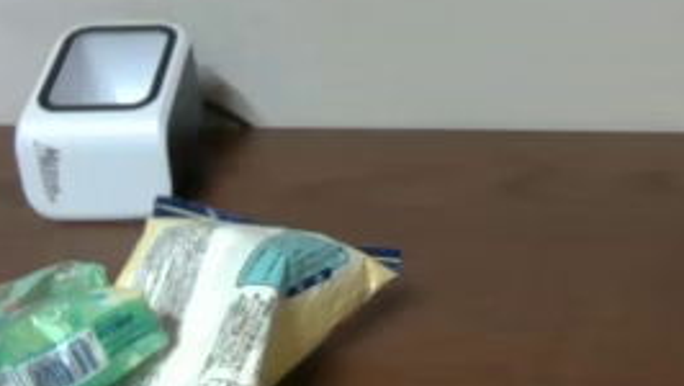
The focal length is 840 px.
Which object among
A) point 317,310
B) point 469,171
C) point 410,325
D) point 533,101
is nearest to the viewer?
point 317,310

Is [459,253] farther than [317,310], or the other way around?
[459,253]

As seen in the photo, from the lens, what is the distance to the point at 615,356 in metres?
0.362

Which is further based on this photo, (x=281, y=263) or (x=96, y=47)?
(x=96, y=47)

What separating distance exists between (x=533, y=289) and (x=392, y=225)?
0.105m

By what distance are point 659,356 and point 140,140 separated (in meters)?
0.308

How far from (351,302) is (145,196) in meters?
0.188

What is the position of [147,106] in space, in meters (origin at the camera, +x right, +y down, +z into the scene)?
(-0.108, -0.048, 0.510)

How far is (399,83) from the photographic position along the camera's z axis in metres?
0.603

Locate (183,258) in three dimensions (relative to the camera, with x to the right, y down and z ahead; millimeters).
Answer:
(-67, 29, 379)

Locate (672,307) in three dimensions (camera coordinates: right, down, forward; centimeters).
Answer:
(16.3, 5.6, 38.8)

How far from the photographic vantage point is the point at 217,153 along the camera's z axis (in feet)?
1.979

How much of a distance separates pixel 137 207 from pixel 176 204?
0.292ft

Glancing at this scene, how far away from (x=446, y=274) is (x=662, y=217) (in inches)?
5.45

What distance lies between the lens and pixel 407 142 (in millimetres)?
590

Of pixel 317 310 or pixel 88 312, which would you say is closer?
pixel 88 312

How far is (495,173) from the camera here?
21.14 inches

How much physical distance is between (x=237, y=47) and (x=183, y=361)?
1.117 ft

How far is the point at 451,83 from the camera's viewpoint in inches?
23.40

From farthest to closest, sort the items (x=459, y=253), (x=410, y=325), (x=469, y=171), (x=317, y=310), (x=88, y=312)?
(x=469, y=171)
(x=459, y=253)
(x=410, y=325)
(x=317, y=310)
(x=88, y=312)

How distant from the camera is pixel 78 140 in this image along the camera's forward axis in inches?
19.78

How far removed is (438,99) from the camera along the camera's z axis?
0.601 meters

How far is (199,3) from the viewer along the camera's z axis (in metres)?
0.608
